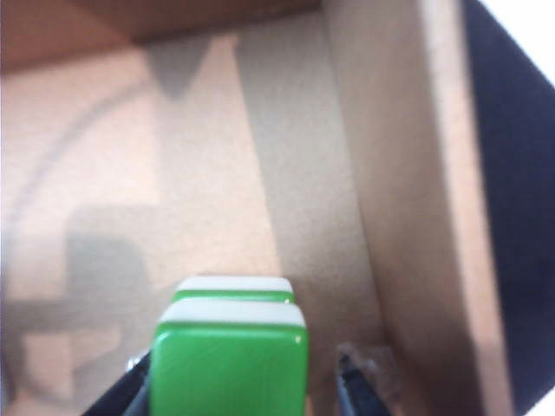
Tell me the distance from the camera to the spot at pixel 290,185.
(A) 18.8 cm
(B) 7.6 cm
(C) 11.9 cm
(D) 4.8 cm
(C) 11.9 cm
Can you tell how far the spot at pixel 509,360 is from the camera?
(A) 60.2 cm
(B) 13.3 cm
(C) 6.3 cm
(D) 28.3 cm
(B) 13.3 cm
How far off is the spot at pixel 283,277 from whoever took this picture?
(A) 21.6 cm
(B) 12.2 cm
(B) 12.2 cm
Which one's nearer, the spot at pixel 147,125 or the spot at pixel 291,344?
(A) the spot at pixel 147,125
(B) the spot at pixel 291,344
(B) the spot at pixel 291,344
